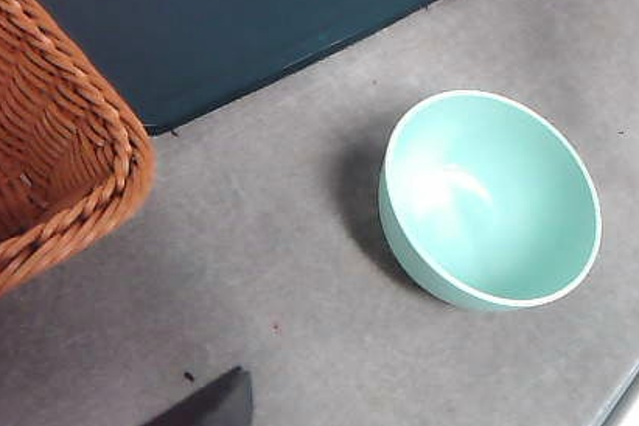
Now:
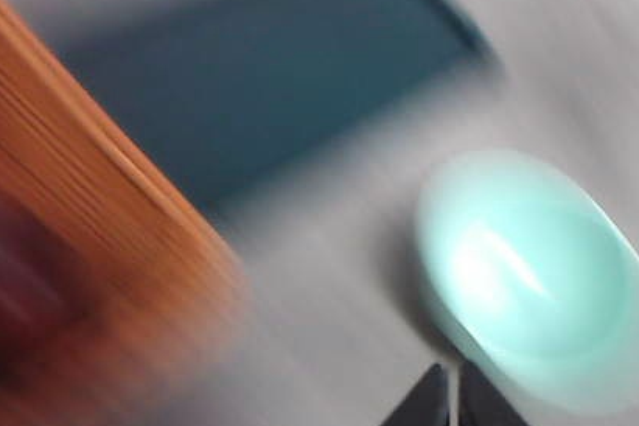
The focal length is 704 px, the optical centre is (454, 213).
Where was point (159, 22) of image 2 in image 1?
out of view
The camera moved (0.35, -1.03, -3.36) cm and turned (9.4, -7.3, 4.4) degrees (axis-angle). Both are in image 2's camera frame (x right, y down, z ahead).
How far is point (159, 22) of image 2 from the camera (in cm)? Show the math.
Same point in image 1: out of view, so can't triangulate
Depth by eye ≈ 49.3 cm
